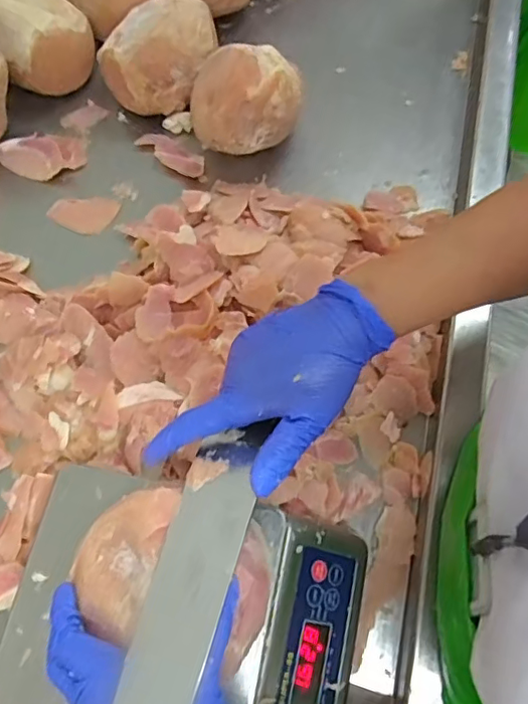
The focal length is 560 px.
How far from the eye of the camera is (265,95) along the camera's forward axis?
1.885 ft

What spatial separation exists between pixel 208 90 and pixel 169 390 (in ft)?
1.099

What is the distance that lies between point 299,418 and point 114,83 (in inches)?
20.42

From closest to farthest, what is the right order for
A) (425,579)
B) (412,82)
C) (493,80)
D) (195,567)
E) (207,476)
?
(195,567) → (207,476) → (425,579) → (493,80) → (412,82)

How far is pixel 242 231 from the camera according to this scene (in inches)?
22.90

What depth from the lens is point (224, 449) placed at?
1.213ft

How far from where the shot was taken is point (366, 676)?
0.481 m

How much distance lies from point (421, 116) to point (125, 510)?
0.583 meters

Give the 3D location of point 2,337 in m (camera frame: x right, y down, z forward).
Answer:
(-0.285, -0.015, 0.612)

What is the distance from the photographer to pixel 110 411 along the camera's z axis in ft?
1.672

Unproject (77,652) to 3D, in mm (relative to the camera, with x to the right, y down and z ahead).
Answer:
(-107, 172, 321)

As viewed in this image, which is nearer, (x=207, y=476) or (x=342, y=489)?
(x=207, y=476)

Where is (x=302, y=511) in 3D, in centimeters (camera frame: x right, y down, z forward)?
(3.5, 14.8, 51.8)

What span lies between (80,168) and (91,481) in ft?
1.373

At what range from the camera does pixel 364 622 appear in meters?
0.487

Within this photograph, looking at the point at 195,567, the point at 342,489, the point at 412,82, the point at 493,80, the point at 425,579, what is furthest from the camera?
the point at 412,82

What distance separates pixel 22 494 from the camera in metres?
0.541

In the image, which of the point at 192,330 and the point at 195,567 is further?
the point at 192,330

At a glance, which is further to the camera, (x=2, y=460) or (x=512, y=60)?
(x=512, y=60)

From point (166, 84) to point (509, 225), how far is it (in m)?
0.475

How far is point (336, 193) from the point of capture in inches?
26.43

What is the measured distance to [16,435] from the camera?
573 mm

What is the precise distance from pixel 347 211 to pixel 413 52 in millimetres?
299
